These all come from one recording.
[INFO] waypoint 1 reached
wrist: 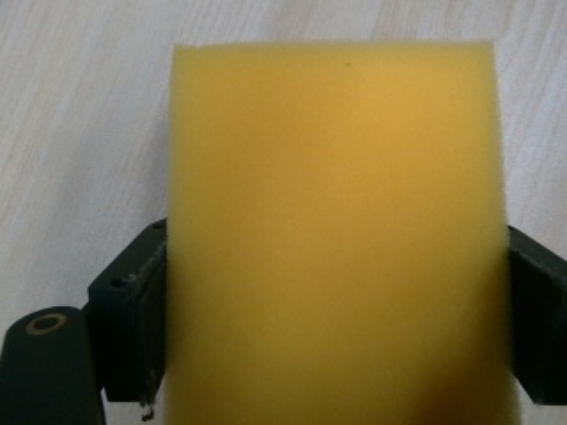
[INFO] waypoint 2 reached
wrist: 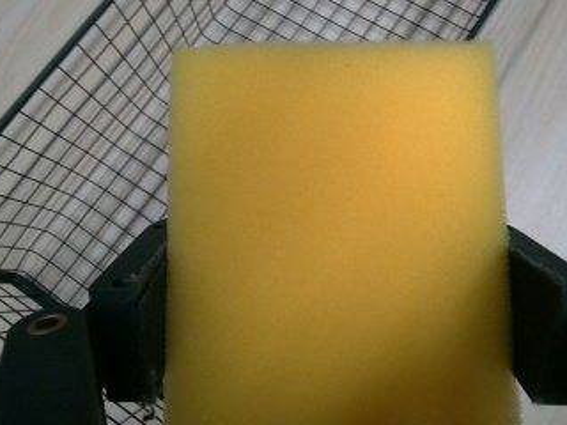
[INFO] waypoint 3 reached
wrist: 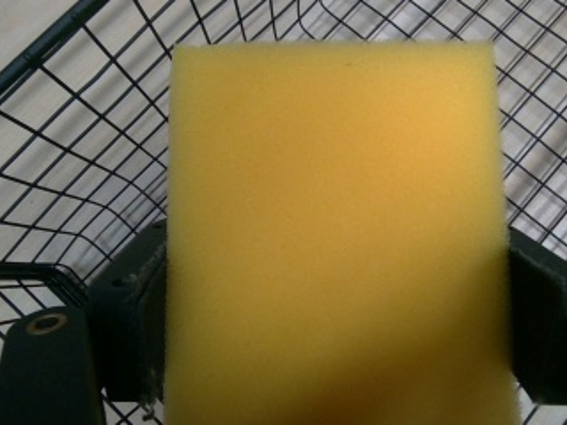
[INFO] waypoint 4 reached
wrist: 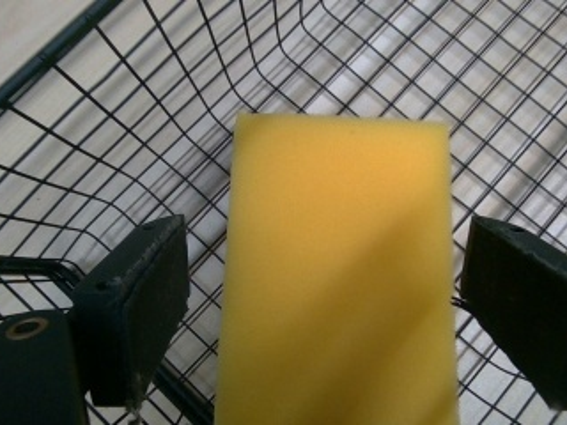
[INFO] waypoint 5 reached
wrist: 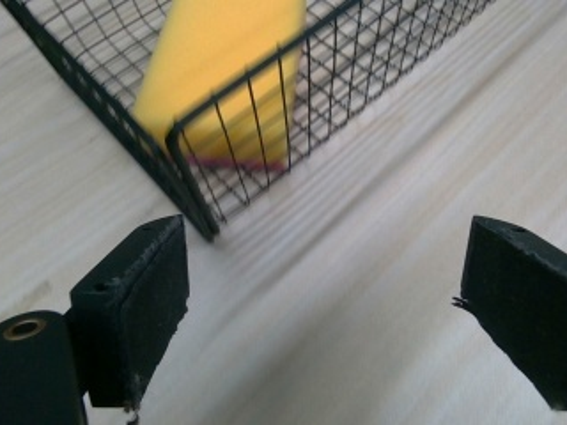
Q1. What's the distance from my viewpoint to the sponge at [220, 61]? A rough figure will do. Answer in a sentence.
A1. I'd say 18cm.

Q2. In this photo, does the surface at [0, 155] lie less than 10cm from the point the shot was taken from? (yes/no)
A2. No

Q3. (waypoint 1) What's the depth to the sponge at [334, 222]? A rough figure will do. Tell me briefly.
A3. Roughly 7cm.

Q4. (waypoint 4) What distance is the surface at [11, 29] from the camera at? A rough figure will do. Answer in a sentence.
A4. Its depth is about 17cm.

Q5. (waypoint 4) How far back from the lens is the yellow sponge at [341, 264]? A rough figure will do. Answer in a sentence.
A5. It's 11cm away.

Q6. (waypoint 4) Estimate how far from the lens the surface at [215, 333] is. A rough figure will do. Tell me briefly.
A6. 14cm or so.

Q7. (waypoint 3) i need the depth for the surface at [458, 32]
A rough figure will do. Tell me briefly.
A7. Roughly 15cm from the viewpoint.

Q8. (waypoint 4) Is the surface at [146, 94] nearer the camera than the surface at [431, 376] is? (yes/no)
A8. No

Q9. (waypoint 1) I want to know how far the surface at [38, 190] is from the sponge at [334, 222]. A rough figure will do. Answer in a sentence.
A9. It comes to 9cm.

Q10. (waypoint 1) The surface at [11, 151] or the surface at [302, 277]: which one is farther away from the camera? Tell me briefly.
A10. The surface at [11, 151].

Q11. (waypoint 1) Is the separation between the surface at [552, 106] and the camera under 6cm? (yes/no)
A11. No

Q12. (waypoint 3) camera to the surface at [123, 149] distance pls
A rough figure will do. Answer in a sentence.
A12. It's 15cm away.

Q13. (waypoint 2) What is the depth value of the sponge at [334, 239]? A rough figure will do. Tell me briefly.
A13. Roughly 7cm.

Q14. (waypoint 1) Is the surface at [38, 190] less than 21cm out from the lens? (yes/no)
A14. Yes

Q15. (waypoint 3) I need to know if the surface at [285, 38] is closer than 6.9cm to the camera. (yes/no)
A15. No

